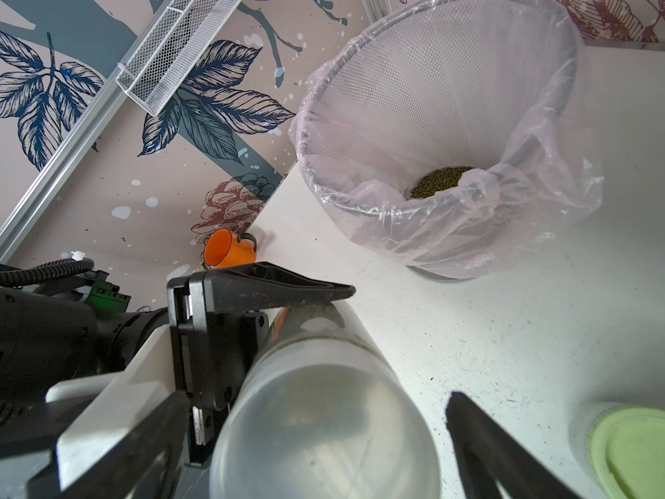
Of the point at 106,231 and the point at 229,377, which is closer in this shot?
the point at 229,377

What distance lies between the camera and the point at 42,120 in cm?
43.2

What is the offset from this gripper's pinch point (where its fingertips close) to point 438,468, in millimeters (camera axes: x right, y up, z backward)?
(36, -9, 12)

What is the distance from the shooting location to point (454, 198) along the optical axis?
0.205 m

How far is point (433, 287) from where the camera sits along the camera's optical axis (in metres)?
0.457

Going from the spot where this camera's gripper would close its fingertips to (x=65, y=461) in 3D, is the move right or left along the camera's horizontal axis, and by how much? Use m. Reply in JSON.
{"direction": "left", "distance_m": 0.069}

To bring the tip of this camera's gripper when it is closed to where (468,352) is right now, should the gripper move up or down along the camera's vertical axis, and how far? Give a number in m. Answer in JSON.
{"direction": "down", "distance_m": 0.084}

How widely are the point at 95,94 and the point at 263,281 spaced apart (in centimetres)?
55.8

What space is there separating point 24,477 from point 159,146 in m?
0.618

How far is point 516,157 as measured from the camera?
19.7 cm

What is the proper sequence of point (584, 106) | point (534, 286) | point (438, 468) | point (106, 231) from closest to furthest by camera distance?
point (438, 468)
point (584, 106)
point (534, 286)
point (106, 231)

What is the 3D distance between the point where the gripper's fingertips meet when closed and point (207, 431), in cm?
10.0

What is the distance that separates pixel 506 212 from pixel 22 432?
295 mm

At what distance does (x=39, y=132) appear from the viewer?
1.433 ft

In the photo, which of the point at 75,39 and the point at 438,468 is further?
the point at 75,39

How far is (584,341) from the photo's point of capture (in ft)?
1.174

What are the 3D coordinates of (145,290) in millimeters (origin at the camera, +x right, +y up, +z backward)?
(-481, -98, -687)

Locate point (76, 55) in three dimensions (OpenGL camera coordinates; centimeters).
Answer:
(-41.7, 29.5, -42.4)

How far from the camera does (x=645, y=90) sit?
421 millimetres

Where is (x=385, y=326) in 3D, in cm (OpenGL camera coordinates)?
(8.7, -11.8, -47.0)

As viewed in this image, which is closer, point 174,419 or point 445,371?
point 174,419

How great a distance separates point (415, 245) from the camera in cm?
24.5

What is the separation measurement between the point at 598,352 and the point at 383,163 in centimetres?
33.6

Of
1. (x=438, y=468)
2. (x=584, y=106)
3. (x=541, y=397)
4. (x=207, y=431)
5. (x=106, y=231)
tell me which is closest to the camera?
(x=438, y=468)

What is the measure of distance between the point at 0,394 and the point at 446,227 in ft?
0.916

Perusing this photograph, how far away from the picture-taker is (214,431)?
0.520ft

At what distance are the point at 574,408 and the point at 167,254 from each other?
788mm
